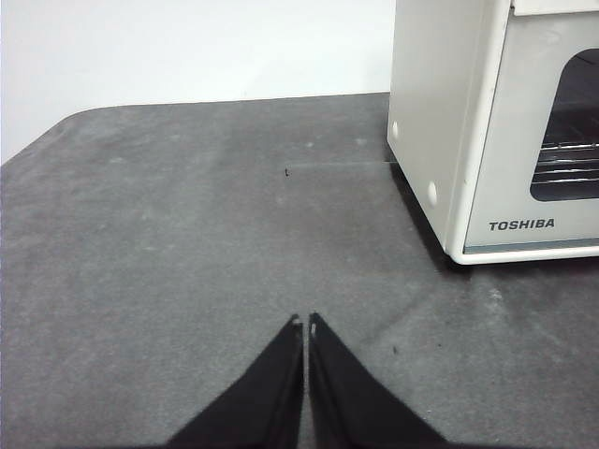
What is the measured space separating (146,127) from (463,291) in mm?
506

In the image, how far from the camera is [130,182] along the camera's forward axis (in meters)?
0.47

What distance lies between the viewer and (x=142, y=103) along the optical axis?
0.70 metres

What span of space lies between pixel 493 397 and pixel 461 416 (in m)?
0.02

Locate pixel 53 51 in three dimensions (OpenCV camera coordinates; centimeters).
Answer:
(-38.4, -26.4, 64.8)

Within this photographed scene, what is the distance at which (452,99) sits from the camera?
0.835 feet

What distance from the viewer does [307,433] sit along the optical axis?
218mm

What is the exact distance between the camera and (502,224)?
0.877 ft

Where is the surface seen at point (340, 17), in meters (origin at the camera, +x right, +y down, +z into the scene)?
(0.050, -0.311, 0.639)

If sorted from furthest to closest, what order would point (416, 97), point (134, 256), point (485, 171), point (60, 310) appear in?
point (134, 256) > point (416, 97) > point (60, 310) > point (485, 171)

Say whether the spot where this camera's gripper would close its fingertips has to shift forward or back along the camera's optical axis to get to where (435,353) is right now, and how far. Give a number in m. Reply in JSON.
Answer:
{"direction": "forward", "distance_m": 0.123}

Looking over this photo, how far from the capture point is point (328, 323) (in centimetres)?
28.1

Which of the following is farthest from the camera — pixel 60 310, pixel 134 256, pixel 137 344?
pixel 134 256

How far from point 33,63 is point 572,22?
0.73 m

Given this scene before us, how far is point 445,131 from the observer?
272 mm

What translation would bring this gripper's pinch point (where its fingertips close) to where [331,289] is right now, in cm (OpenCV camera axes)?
(1.8, 2.0, 17.5)

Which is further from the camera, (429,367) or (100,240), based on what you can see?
(100,240)

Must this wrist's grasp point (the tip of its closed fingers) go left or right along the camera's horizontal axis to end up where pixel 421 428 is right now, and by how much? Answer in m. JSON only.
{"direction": "right", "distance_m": 0.018}

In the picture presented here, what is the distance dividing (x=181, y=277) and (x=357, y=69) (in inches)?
19.31

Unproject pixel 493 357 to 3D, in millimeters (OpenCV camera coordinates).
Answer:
(110, 78, 251)

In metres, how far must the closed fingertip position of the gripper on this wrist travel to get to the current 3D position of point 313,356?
0.04

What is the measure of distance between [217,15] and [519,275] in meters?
0.55

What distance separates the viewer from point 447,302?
0.952ft

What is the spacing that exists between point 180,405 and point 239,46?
1.850ft

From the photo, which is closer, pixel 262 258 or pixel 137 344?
pixel 137 344

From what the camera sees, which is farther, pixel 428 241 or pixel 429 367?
pixel 428 241

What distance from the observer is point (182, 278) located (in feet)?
1.08
